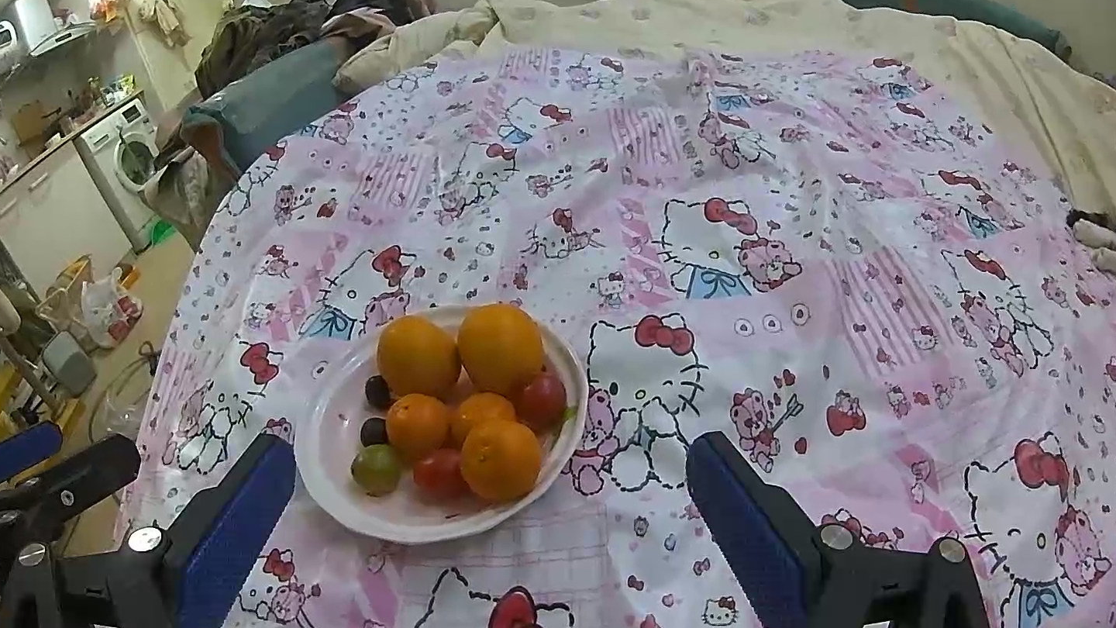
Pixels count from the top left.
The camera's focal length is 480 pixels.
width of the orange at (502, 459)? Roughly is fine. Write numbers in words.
Four centimetres.
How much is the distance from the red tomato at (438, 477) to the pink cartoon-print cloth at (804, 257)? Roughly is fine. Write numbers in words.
Thirty-one centimetres.
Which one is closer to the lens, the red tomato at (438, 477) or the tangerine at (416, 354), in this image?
The red tomato.
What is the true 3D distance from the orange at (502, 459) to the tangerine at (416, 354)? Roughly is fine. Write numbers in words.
Ten centimetres.
